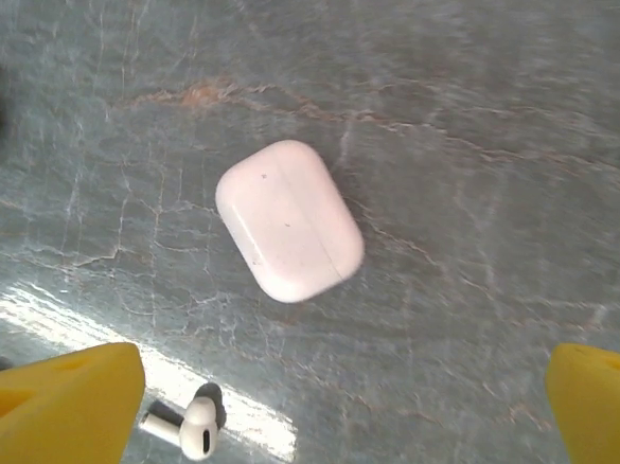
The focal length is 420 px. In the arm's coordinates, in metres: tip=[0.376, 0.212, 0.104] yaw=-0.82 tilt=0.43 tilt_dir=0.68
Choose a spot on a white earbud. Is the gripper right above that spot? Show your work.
White earbud: pixel (196, 434)
Where the gripper would land: (338, 284)
Offset right in the image ≈ -0.057 m
Offset up in the image ≈ -0.057 m
Image right, in the arm's axes = (cos(yaw), sin(yaw)) = (cos(-0.82), sin(-0.82)) = (0.682, -0.731)
Image up, in the arm's axes = (-sin(yaw), cos(yaw)) = (0.731, 0.682)
Move = offset right × image right + offset up × image up = -0.057 × (0.682, -0.731) + (-0.057) × (0.731, 0.682) = (-0.081, 0.003) m
Target = tip + move = (0.376, 0.212) + (-0.081, 0.003) = (0.295, 0.215) m
Length of the move = √((-0.081)² + 0.003²) = 0.081 m
Lined up (within 0.02 m)? 0.081 ≥ 0.02, so no
